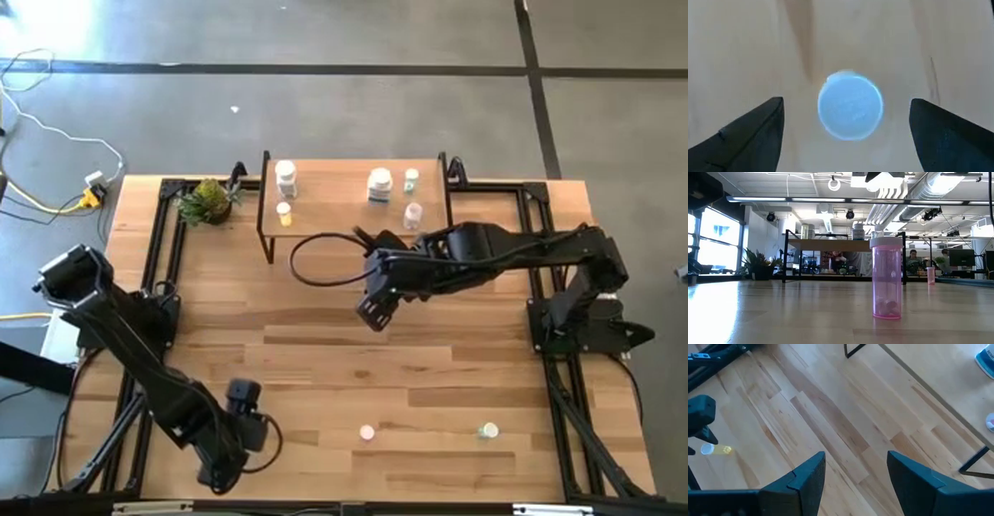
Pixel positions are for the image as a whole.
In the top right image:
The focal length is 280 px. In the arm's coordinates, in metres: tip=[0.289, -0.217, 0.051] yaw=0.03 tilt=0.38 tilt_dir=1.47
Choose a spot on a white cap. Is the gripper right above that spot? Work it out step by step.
White cap: pixel (850, 106)
Where the gripper would land: (852, 111)
Gap right in the image ≈ -0.001 m
Gap up in the image ≈ 0.002 m
Image right, in the arm's axes = (cos(yaw), sin(yaw)) = (cos(0.03), sin(0.03)) = (1.000, 0.030)
Image up, in the arm's axes = (-sin(yaw), cos(yaw)) = (-0.030, 1.000)
Move = gap right * image right + gap up * image up = -0.001 * (1.000, 0.030) + 0.002 * (-0.030, 1.000) = (-0.001, 0.002) m
New position = tip + move = (0.289, -0.217) + (-0.001, 0.002) = (0.288, -0.215) m
Length of the move = sqrt((-0.001)^2 + 0.002^2) = 0.002 m
Lined up (within 0.02 m)? 0.002 < 0.02, so yes
